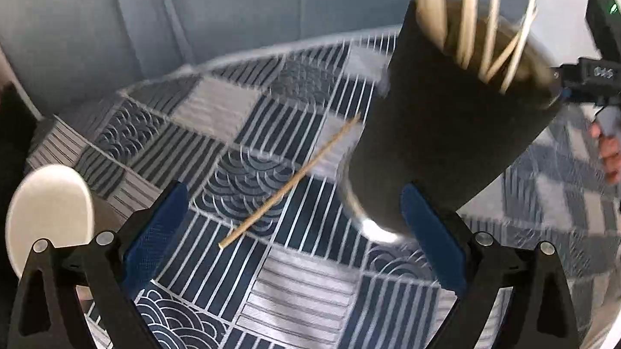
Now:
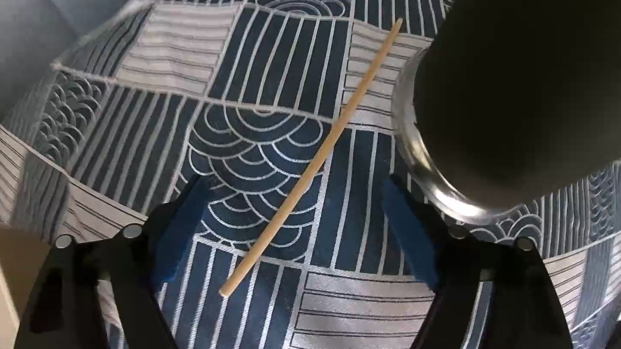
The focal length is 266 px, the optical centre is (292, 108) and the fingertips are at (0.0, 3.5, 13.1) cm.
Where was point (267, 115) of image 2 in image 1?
[264, 161]
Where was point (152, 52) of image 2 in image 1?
[198, 107]
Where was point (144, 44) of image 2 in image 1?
[194, 100]
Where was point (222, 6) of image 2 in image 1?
[248, 89]
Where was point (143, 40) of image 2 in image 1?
[193, 97]
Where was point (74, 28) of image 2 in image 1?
[142, 73]
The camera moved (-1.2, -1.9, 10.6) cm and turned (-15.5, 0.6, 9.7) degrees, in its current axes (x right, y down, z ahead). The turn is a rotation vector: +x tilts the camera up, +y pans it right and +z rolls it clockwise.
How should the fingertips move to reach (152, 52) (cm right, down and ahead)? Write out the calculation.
Same point in image 1: (198, 107)
Lens distortion: too large to triangulate
Depth ~ 16.2 cm
Right of the camera ~ -9.7 cm
Down from the camera ~ -3.9 cm
Offset = (right, down, depth) - fingertips = (-9.7, -3.9, 16.2) - (0.0, 3.5, 13.1) = (-9.7, -7.4, 3.1) cm
Between the fingers? no
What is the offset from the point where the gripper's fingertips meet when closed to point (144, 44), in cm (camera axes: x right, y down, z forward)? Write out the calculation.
Same point in image 1: (194, 100)
Lens distortion: too large to triangulate
Depth ~ 16.6 cm
Right of the camera ~ -10.7 cm
Down from the camera ~ -4.7 cm
Offset = (right, down, depth) - fingertips = (-10.7, -4.7, 16.6) - (0.0, 3.5, 13.1) = (-10.7, -8.2, 3.5) cm
Between the fingers? no
